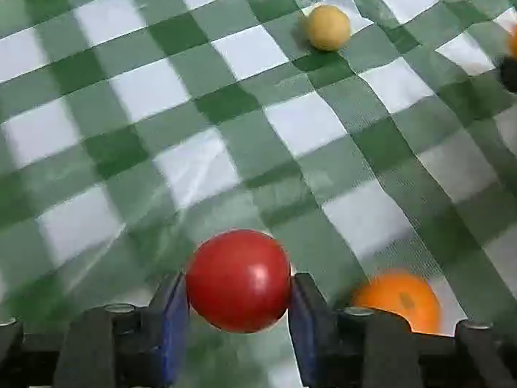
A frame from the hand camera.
> If the gripper picked up the small pale yellow ball, would it bring it closer to the camera or farther from the camera to place it at the red round fruit at 238,277?
closer
> Moving the red round fruit at 238,277 toward the small pale yellow ball: up or down, as seen in the picture?
up
> Is the gripper opening of 1 cm too narrow to fit around the small pale yellow ball? (Y/N)
Y
> Is the red round fruit at 238,277 found to the left or right of the small pale yellow ball in this wrist-cam image?
left
